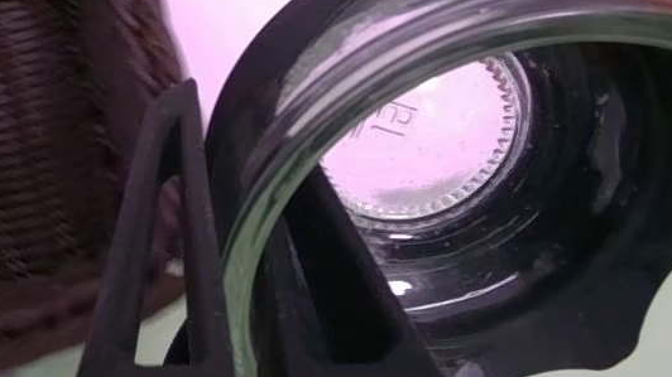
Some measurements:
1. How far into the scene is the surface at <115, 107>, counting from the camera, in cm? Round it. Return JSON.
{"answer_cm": 30}
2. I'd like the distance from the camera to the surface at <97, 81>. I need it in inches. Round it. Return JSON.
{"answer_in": 13}
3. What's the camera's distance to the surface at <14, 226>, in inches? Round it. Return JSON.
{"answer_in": 13}
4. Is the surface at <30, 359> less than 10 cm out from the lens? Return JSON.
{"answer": false}
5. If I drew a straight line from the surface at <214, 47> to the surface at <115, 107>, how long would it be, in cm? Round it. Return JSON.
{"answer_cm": 8}
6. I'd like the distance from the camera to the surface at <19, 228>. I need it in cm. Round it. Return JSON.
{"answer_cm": 32}
